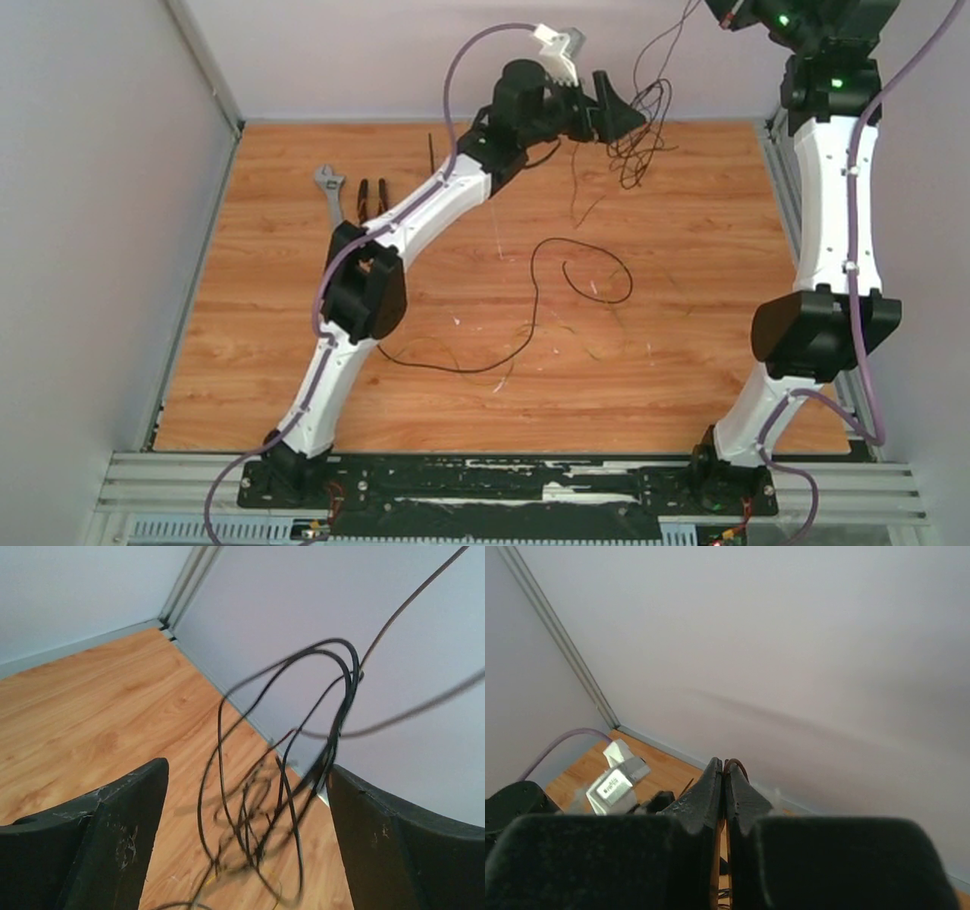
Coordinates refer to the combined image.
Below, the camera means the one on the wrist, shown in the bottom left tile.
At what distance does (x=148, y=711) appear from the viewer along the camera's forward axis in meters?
0.47

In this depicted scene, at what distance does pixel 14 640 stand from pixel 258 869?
0.46 meters

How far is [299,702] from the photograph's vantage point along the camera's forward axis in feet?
1.99

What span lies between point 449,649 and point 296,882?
432 mm

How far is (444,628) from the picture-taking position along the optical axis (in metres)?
0.44

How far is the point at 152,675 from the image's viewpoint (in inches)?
20.16

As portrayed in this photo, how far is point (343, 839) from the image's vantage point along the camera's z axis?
0.12m

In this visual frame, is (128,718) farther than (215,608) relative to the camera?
No

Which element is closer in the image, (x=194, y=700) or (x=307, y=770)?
(x=194, y=700)

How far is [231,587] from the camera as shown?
55.4cm

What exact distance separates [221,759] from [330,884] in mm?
286

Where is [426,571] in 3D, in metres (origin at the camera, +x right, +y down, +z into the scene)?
(0.255, -0.226, 0.414)

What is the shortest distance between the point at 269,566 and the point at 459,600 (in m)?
0.29

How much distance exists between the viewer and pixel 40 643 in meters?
0.41

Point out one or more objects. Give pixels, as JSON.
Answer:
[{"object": "wires", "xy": [333, 736]}]

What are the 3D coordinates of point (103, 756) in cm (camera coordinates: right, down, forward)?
(-19.1, 3.4, 39.2)

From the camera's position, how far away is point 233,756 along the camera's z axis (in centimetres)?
52.5

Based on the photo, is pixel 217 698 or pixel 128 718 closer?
pixel 128 718
